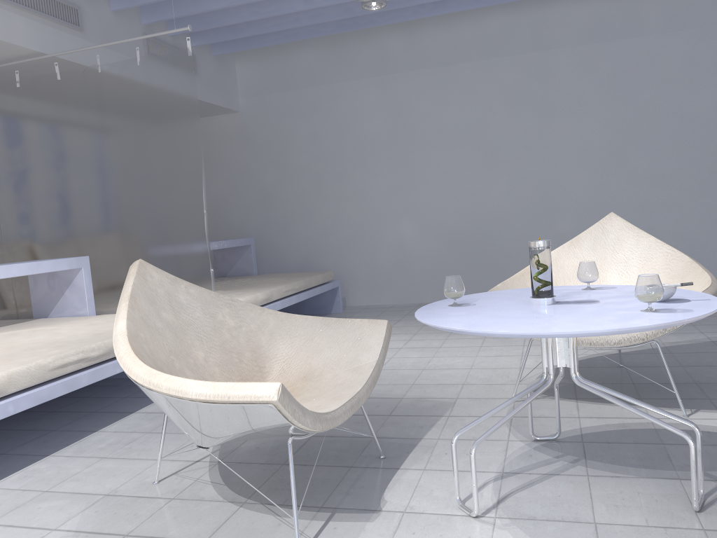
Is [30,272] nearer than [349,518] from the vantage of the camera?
No

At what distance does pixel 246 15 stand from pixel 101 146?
1.83 m

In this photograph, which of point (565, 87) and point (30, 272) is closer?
point (30, 272)

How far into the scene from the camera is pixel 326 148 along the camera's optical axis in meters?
5.98

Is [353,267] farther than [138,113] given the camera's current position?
Yes

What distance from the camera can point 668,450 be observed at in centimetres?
200

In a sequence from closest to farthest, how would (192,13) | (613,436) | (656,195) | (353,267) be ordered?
(613,436) → (192,13) → (656,195) → (353,267)

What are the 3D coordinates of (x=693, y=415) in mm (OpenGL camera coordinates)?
(1243, -541, -2303)

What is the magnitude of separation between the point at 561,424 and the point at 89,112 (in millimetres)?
3152

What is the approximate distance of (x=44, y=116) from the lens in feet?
12.5

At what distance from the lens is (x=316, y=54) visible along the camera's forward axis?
19.4 ft

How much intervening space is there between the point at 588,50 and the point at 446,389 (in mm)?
3664

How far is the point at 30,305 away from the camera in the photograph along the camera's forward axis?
394 cm

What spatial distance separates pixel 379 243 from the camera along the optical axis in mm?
5921

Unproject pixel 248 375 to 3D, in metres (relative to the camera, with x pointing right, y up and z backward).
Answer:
(-0.37, -0.36, -2.10)

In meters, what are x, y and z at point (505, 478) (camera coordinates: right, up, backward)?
(0.45, -0.64, -1.90)

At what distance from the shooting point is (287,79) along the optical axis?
6024 mm

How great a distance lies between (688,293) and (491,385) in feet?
4.16

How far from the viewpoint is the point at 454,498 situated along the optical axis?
1798 mm

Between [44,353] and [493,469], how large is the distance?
1.80m

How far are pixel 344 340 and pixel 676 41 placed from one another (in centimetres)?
441

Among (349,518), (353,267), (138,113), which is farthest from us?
(353,267)

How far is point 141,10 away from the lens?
15.5 feet
